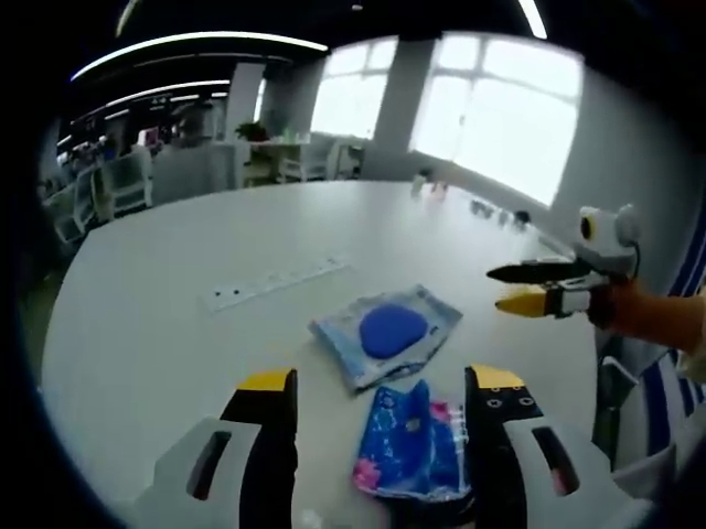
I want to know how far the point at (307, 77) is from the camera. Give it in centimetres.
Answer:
332.5 cm.
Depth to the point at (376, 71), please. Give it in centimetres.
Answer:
237.2 cm.
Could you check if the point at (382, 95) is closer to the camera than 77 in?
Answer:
No.
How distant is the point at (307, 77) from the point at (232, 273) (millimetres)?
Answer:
I'd say 4988 mm.
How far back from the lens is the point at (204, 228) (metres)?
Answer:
0.467 m or so.
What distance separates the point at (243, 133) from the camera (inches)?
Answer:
Somewhere near 96.0 in.
